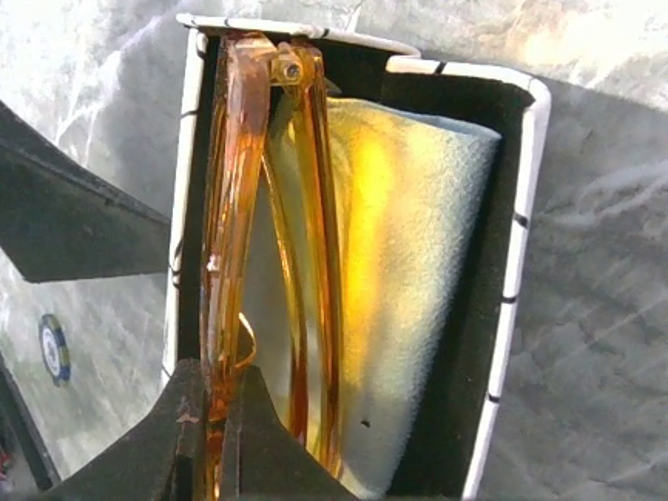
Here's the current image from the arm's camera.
What's the spatial distance between pixel (x=571, y=336) and pixel (x=614, y=235), in mm?
18 mm
What depth does the camera see pixel (x=614, y=235) at, in mm?
105 mm
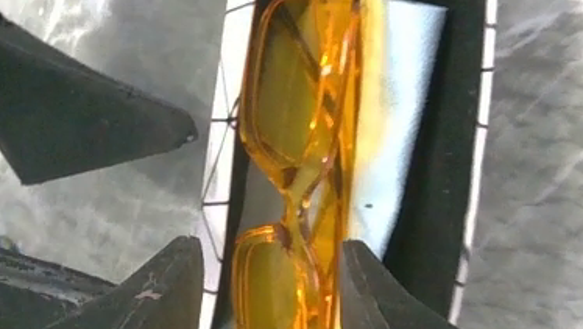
What's the spatial distance between pixel (x=122, y=144) and pixel (x=128, y=261), in mm?
73 mm
What depth does the camera see pixel (x=385, y=320) at, in mm?
95 mm
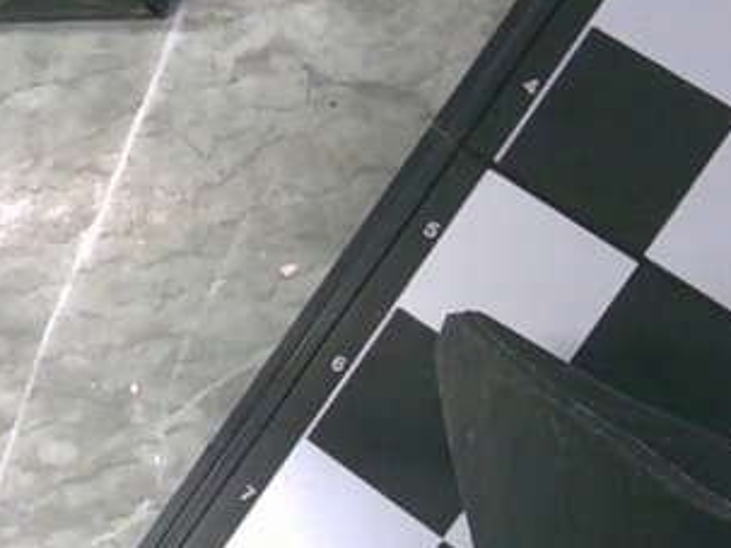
What's the spatial distance between pixel (x=343, y=389) and pixel (x=312, y=3), in mm?
94 mm
What depth does the camera see pixel (x=469, y=18) at, in mm?
255 mm
